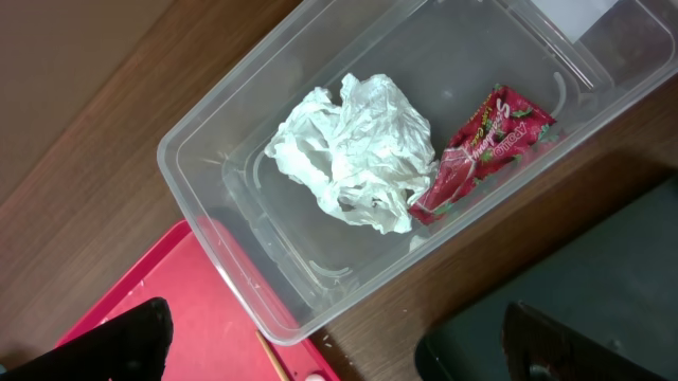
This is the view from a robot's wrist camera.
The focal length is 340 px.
> What distance separates the spot at pixel <309, 285> from the red wrapper near <482, 148>?
approximately 200 mm
> Can you see whether the crumpled napkin near <355, 153> or the spot at pixel <111, 159> is farther from the camera?
the spot at pixel <111, 159>
> What's the z-distance of the red wrapper near <482, 148> from the camera?
approximately 287 mm
> Checking: how far is the spot at pixel <519, 33> from my camera right now?
approximately 297 mm
> Tell me how far into the scene the spot at pixel <315, 232> sits, measured from the camera.
approximately 335 mm
> From the camera, how far is the spot at pixel <646, 106>?
approximately 274 mm
> What's the length of the vector from the crumpled napkin near <355, 153> to the spot at pixel <315, 232>?
approximately 91 mm
> How far from the camera would you say the spot at pixel <415, 222> is?
approximately 304 mm
